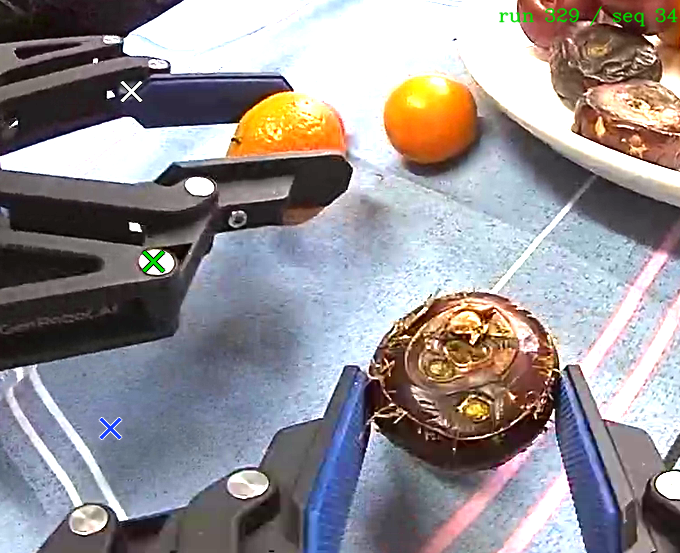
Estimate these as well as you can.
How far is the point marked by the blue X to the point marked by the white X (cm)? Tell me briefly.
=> My estimate is 11.2 centimeters.
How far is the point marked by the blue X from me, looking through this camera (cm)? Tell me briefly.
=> The point marked by the blue X sits about 17.8 centimeters away.
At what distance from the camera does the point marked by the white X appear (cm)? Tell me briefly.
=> Its depth is about 16.3 centimeters.
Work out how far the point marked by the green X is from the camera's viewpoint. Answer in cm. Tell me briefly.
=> Depth: 10.8 centimeters.
